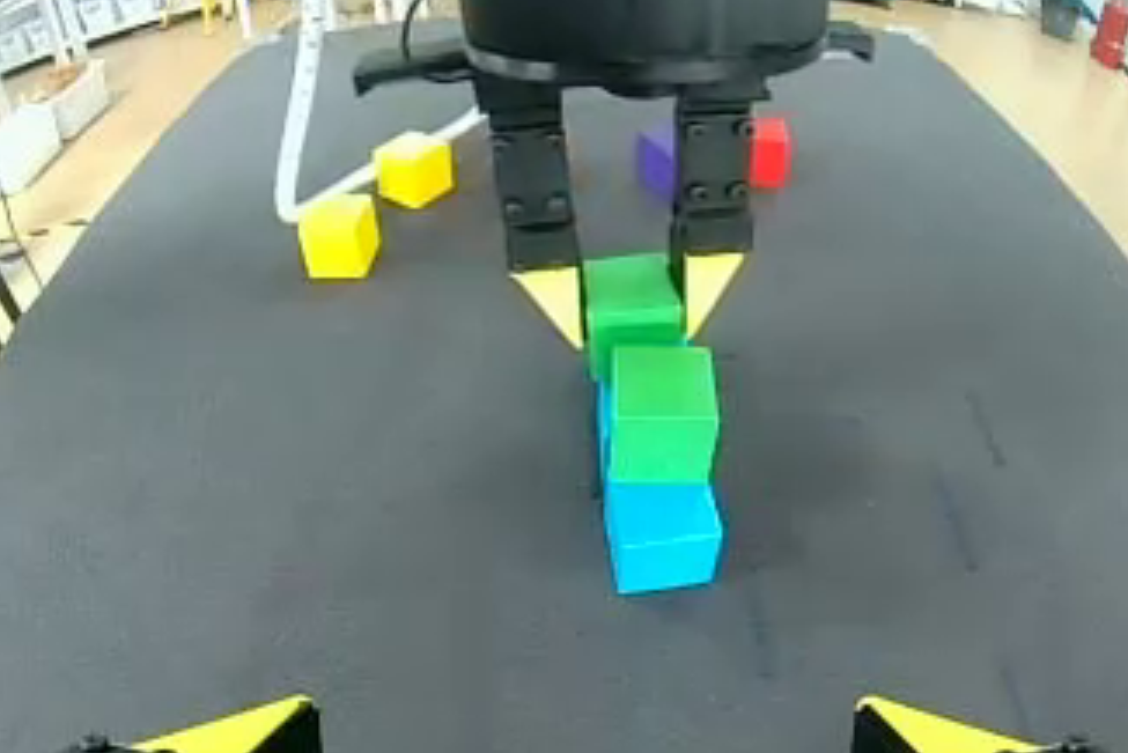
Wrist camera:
The green cube near (x=664, y=400), when compared with the yellow cube near (x=338, y=234) in the photo, sits on the right.
Pushing the green cube near (x=664, y=400) to the yellow cube near (x=338, y=234) moves it, in depth from the camera, farther
For the yellow cube near (x=338, y=234) versus the green cube near (x=664, y=400) in the camera frame, the vertical direction is up.
